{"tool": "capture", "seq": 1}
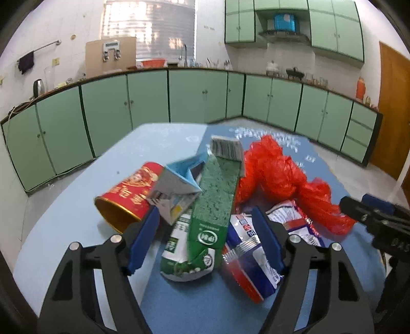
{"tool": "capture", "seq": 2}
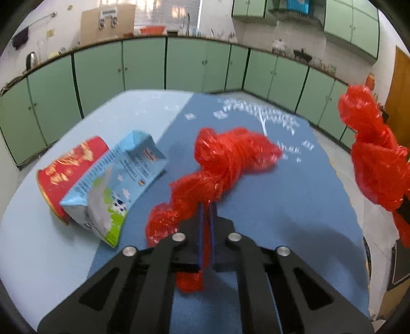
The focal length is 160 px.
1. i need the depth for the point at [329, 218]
6.0 inches.
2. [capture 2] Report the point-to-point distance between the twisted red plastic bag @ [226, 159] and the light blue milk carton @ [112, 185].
4.2 inches.
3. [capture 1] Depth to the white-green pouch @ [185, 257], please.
4.2 inches.
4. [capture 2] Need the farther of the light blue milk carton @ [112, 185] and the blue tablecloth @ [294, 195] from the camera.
The blue tablecloth.
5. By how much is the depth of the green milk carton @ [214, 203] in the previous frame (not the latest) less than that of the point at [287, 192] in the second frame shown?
1.9 inches.
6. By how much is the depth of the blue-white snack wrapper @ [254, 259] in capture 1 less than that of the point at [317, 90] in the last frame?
51.7 inches.
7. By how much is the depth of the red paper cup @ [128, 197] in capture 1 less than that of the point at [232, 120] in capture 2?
6.5 inches.
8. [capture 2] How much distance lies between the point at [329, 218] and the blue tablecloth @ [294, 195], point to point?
2.5 inches.
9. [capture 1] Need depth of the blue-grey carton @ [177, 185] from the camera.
5.1 inches.
